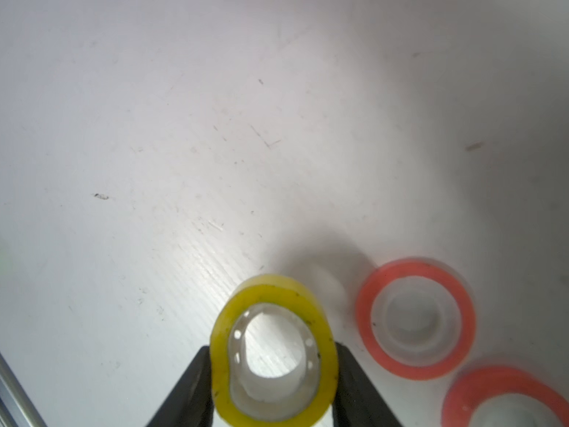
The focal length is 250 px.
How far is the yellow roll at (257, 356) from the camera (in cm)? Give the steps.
True size ~ 3.8 cm
Edges: (211, 359), (336, 353)
Apparent size = sqrt((336 - 211)**2 + (359 - 353)**2) = 125 px
Depth = focal length * true size / apparent size = 250 * 3.8 / 125 = 7.6 cm
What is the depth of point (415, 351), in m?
0.115
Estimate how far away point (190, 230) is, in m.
0.135
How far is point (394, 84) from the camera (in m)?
0.121
